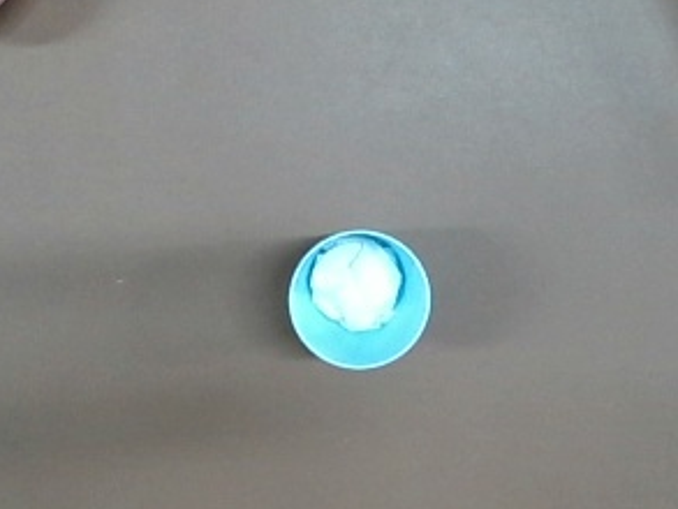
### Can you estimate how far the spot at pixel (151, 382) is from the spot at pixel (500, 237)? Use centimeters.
24.0

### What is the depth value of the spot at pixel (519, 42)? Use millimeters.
543

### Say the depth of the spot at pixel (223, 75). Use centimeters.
54.4

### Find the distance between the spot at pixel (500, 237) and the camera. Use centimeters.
56.0

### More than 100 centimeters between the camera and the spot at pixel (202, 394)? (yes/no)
No

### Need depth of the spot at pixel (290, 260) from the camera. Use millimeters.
561

